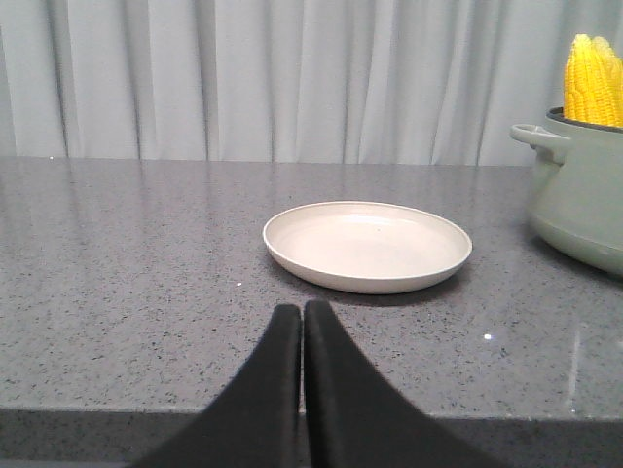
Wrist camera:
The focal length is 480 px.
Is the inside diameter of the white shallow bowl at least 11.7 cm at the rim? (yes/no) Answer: Yes
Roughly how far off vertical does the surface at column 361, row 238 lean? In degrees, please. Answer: 86
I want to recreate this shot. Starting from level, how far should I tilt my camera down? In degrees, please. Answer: 22
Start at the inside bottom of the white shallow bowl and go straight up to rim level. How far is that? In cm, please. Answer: 2.1
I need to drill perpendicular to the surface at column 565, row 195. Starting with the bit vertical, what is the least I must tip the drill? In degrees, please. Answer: 87
